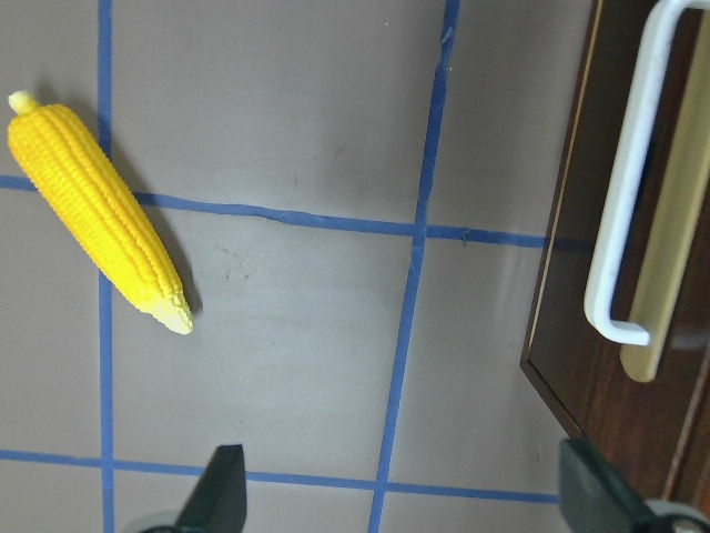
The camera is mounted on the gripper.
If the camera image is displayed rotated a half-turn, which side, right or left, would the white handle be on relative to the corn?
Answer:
left
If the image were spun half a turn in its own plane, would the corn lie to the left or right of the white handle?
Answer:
right
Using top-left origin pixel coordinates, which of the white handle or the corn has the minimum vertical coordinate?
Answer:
the white handle
